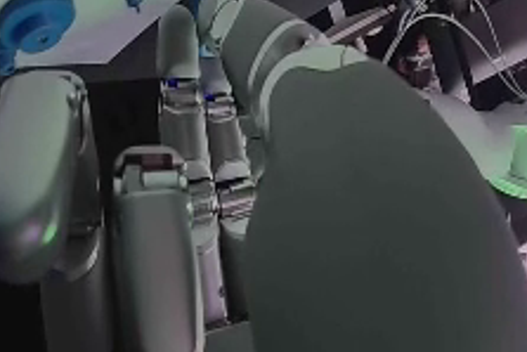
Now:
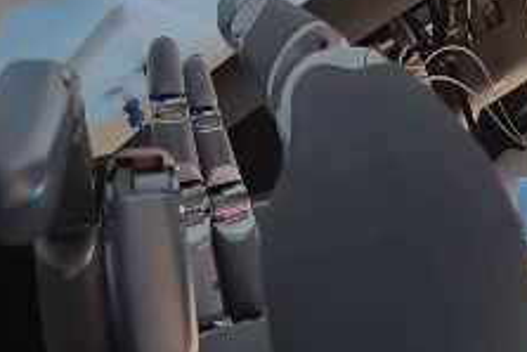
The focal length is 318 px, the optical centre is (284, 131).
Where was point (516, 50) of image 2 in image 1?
[518, 28]
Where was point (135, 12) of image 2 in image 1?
out of view
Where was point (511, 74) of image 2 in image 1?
[512, 50]
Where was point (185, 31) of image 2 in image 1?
out of view
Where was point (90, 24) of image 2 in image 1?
out of view
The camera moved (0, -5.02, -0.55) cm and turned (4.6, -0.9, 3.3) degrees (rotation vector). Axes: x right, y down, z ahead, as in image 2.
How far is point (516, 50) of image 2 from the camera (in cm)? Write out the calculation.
Match in image 1: (518, 28)
Lens distortion: too large to triangulate
Depth ≈ 123.4 cm
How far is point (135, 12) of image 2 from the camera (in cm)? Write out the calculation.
Match in image 1: out of view, so can't triangulate
Depth ≈ 15.8 cm
